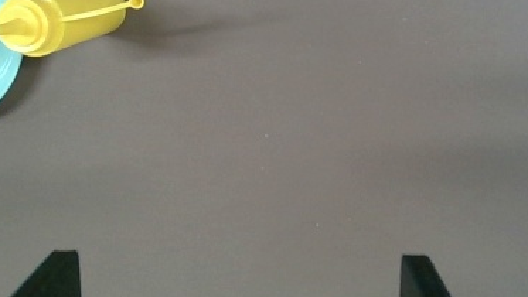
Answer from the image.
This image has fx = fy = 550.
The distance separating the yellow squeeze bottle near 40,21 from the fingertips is 10.9 inches.
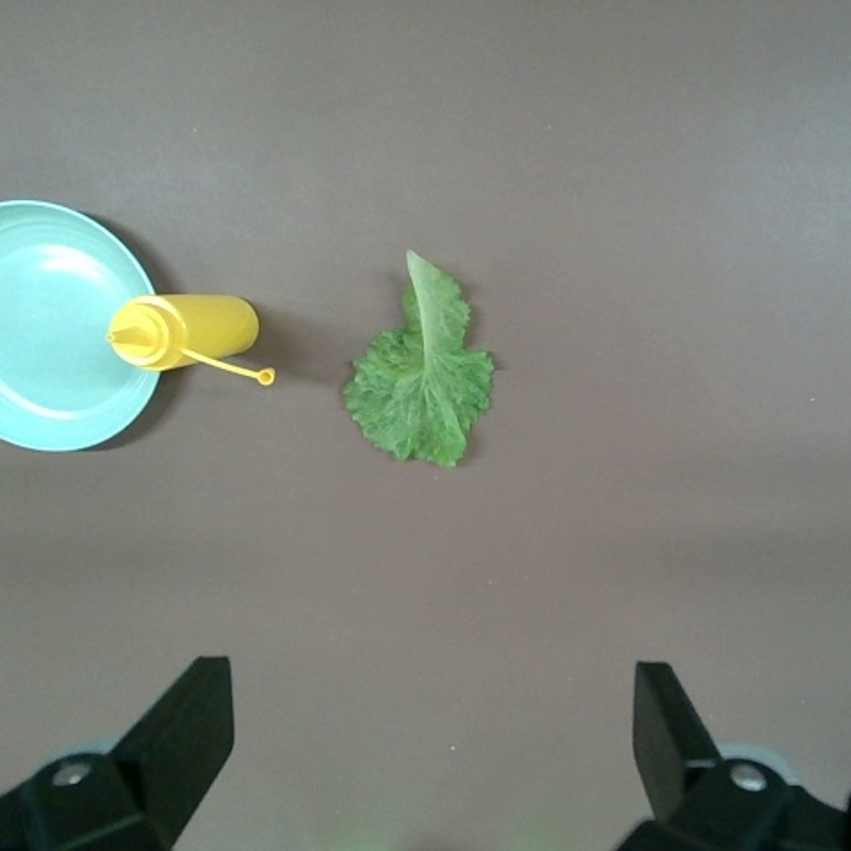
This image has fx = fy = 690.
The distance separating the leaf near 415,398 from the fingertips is 16.1 inches.
